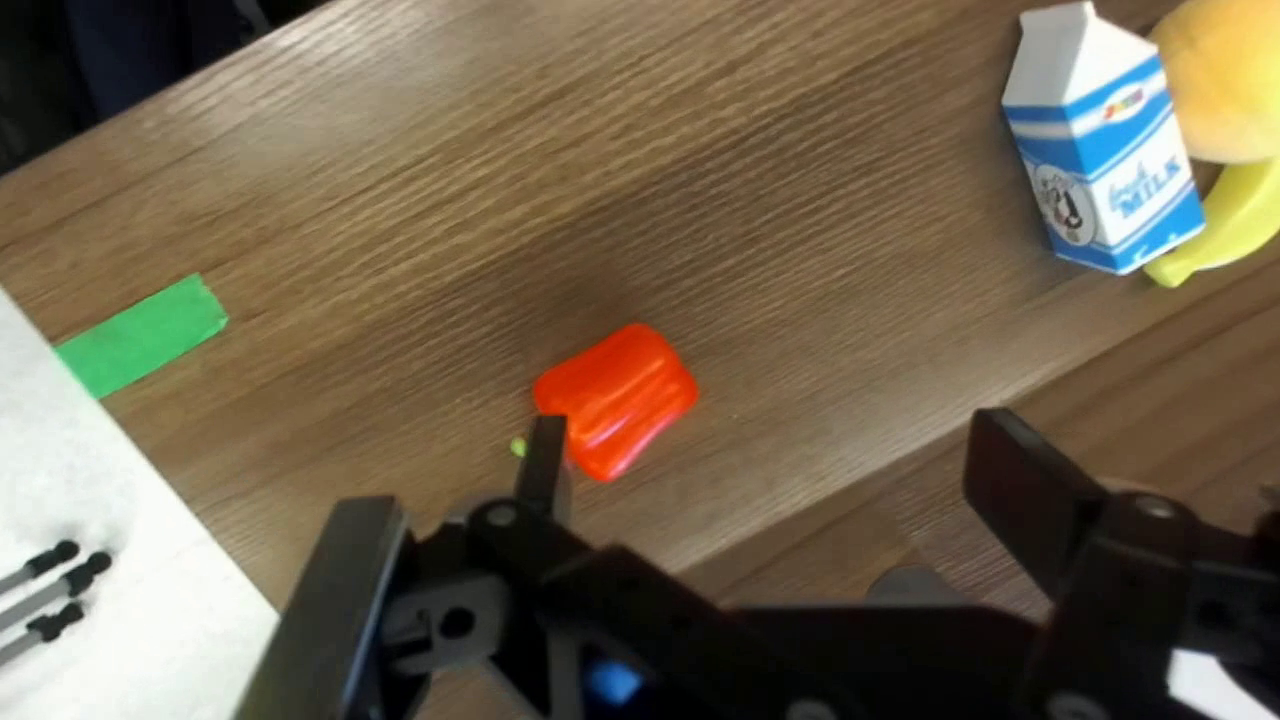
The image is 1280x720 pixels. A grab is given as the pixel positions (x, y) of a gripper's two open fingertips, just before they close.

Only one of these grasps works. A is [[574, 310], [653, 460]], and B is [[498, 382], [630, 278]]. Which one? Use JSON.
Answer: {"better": "A", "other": "slips"}

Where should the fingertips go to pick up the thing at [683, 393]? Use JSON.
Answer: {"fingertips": [[544, 430], [691, 331]]}

